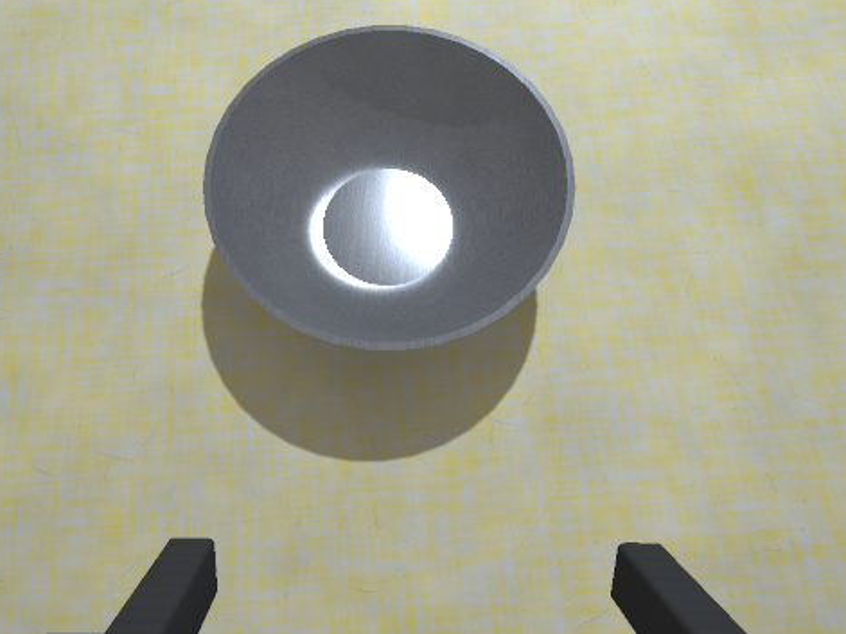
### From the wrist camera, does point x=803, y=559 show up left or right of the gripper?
That's right.

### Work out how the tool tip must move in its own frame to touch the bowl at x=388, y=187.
0.0 inches to the left, 3.7 inches up and 6.6 inches forward in the gripper frame.

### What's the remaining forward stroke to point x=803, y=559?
About 3.4 inches.

